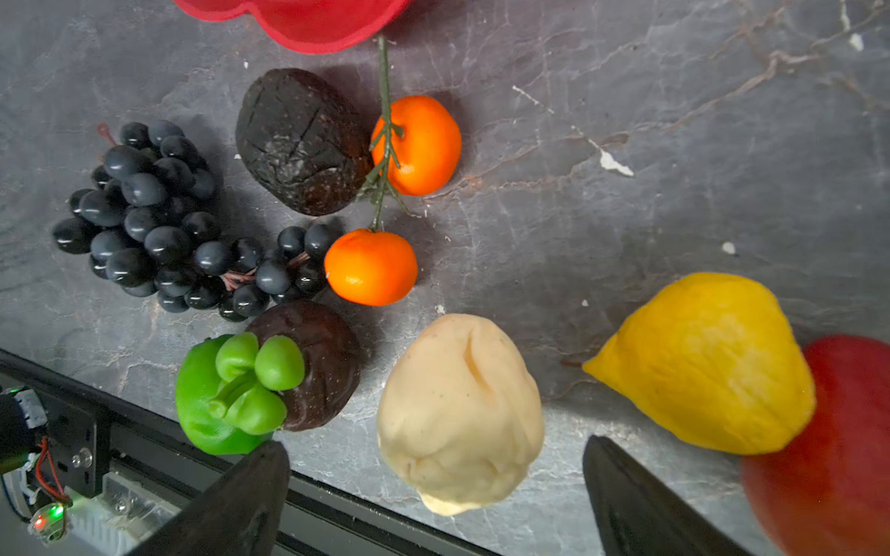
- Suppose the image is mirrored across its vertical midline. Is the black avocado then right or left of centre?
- Right
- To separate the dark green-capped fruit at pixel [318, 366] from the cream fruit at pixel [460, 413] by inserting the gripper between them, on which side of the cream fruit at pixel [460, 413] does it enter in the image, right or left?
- Left
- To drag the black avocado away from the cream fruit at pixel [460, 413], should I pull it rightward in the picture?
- No
